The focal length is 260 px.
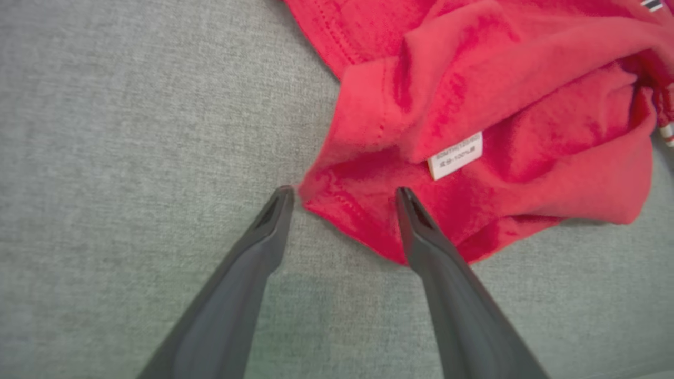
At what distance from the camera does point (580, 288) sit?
0.130 metres

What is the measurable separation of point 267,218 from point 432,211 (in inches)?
2.69

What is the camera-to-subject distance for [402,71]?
8.1 cm

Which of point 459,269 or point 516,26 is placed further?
point 516,26

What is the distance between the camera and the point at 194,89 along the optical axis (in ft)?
0.328

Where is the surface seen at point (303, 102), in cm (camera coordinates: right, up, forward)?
(-1.4, 3.3, 11.0)

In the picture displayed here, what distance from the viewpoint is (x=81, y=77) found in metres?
0.090

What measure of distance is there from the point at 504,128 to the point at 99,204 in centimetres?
16.0

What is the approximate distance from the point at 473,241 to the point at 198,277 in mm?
104

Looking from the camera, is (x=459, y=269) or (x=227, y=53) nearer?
(x=459, y=269)

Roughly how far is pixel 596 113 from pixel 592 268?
3.33 inches

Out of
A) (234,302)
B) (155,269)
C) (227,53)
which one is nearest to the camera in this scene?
(234,302)

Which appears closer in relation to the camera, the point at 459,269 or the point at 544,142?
the point at 459,269

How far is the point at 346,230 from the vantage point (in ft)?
0.324

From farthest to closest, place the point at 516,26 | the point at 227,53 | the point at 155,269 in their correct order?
the point at 516,26 → the point at 227,53 → the point at 155,269

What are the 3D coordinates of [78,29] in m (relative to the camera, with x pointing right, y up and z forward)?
(-0.100, 0.059, 0.094)

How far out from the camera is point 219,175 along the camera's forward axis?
9.6 cm

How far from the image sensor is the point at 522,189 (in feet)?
0.326

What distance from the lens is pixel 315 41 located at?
11.2cm

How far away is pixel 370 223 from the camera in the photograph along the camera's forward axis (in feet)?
0.339

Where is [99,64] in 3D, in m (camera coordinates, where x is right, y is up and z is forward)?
(-0.089, 0.044, 0.093)

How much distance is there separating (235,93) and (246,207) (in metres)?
0.046

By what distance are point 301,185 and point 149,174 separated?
0.054 metres
